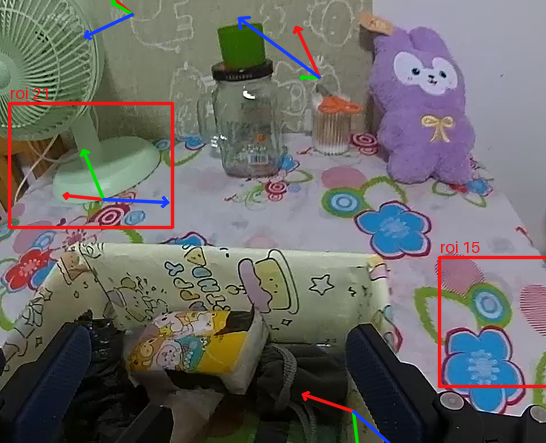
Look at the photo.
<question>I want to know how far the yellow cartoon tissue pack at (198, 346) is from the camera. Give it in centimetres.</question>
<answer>Estimated at 17.5 cm.</answer>
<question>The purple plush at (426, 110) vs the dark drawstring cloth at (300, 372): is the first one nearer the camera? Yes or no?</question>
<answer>no</answer>
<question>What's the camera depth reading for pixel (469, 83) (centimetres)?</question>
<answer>About 47.1 cm.</answer>
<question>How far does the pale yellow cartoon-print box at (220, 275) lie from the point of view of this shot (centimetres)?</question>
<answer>Around 20.1 cm.</answer>
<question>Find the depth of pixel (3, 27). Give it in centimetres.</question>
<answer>Its depth is about 23.1 cm.</answer>
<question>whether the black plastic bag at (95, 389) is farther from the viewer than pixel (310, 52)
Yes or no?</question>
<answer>no</answer>
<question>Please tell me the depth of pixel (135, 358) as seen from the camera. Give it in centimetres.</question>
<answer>Roughly 17.9 cm from the viewpoint.</answer>
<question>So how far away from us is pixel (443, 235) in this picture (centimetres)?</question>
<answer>Depth: 34.1 cm.</answer>
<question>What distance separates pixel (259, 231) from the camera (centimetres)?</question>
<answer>Estimated at 36.2 cm.</answer>
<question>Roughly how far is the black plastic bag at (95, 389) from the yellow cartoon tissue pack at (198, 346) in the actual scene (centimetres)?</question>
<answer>Roughly 6.3 cm in a straight line.</answer>
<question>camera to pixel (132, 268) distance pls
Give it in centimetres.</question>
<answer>Around 20.2 cm.</answer>
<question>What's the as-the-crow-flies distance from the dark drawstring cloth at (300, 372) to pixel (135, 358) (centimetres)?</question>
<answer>I get 9.4 cm.</answer>
